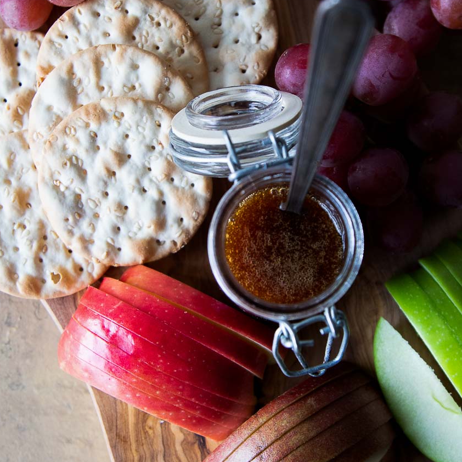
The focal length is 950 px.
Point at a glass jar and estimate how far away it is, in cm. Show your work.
Position in the image: (253, 167)
Edges: (219, 90), (330, 366)
Size in pixels = √((330 - 219)² + (366 - 90)²) = 297 px
Physical size ≈ 10.6 cm
Distance from the camera = focal length × physical size / size in pixels = 950 × 10.6 / 297 = 33.9 cm
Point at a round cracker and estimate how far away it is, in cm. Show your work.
Position in the image: (120, 182)
Edges: (68, 117), (171, 252)
Size in pixels = √((171 - 68)² + (252 - 117)²) = 170 px
Physical size ≈ 7.0 cm
Distance from the camera = focal length × physical size / size in pixels = 950 × 7.0 / 170 = 39.1 cm
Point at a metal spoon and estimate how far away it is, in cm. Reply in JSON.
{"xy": [328, 85], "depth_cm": 25.6}
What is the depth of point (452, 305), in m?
0.382
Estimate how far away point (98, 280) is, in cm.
40.4
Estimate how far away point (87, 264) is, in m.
0.398
